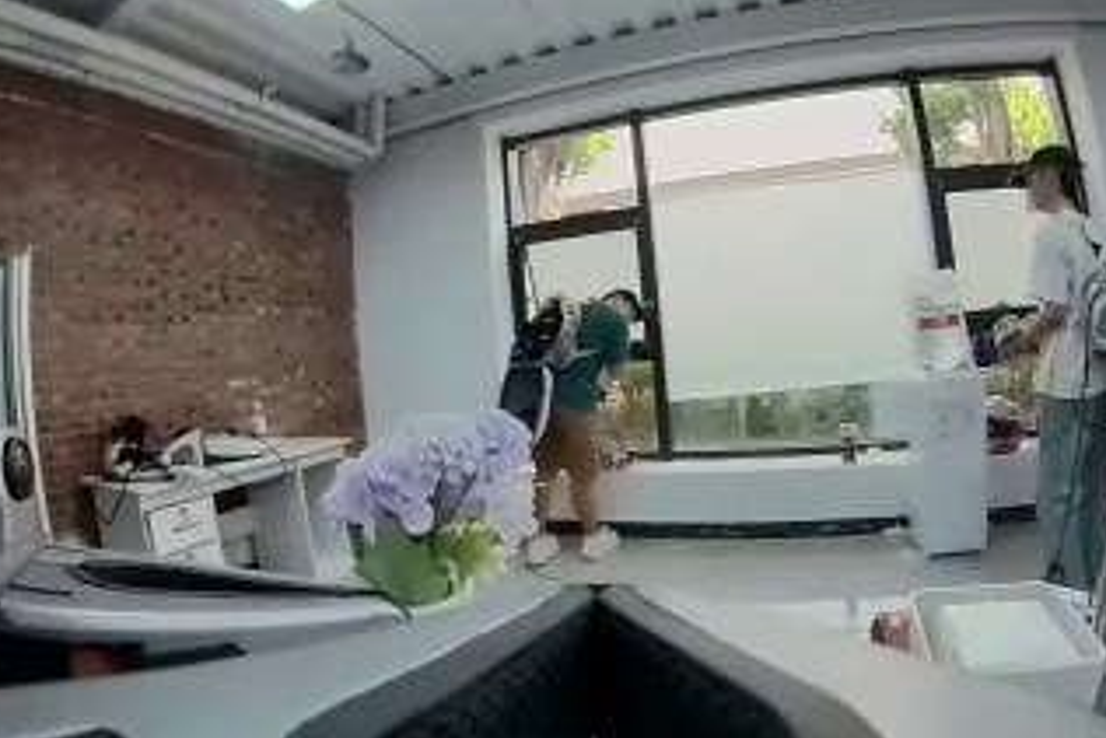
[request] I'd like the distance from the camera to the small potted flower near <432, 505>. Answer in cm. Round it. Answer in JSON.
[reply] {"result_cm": 29}
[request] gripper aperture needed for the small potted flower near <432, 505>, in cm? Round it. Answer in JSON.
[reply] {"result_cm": 12}
